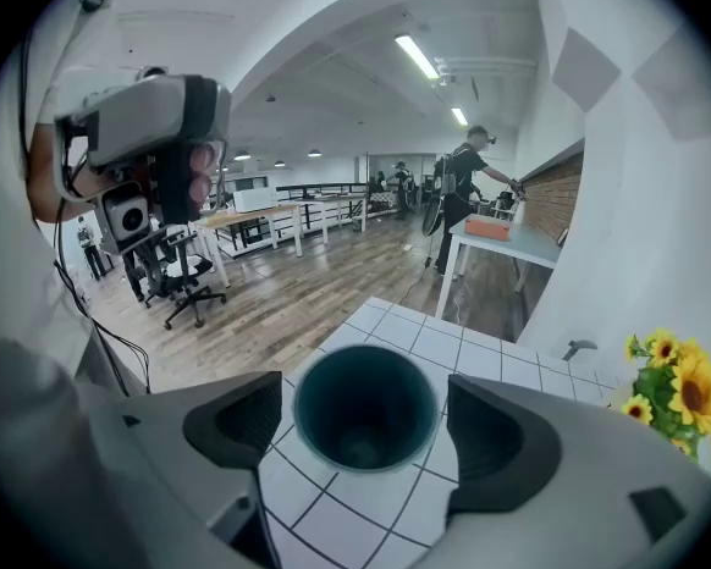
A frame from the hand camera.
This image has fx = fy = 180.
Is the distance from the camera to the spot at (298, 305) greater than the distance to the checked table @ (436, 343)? Yes
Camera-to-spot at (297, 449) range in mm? About 170 mm from the camera.
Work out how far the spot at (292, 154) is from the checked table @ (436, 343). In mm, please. Estimated: 6385 mm.
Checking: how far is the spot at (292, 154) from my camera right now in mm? Approximately 4746 mm.
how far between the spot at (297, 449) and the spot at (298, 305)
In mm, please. approx 1514 mm
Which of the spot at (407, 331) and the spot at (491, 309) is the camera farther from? The spot at (491, 309) is deeper.
